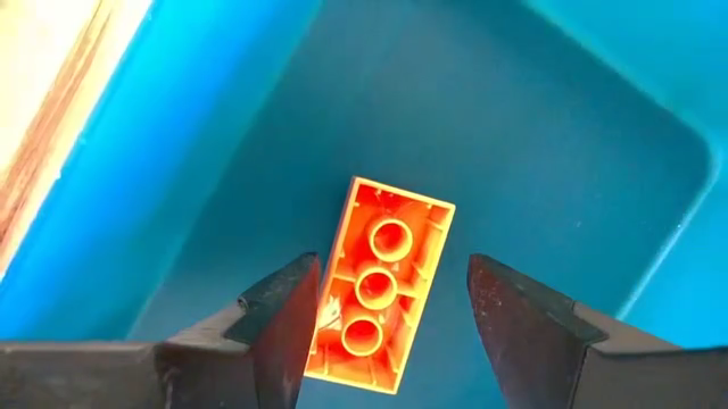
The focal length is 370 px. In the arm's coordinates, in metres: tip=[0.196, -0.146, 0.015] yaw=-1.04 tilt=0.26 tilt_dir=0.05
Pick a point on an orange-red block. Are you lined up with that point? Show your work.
Orange-red block: pixel (381, 285)
Going straight down, the gripper lands at: (394, 264)
Offset right in the picture ≈ -0.003 m
Offset up in the picture ≈ -0.009 m
Picture right, in the arm's axes = (cos(yaw), sin(yaw)) = (cos(-1.04), sin(-1.04)) = (0.506, -0.862)
Picture up, in the arm's axes = (-sin(yaw), cos(yaw)) = (0.862, 0.506)
Move = offset right × picture right + offset up × picture up = -0.003 × (0.506, -0.862) + (-0.009) × (0.862, 0.506) = (-0.009, -0.002) m
Target = tip + move = (0.196, -0.146) + (-0.009, -0.002) = (0.187, -0.148) m
Distance to move = √((-0.009)² + (-0.002)²) = 0.009 m
Lined up (within 0.02 m)? 0.009 < 0.02, so yes
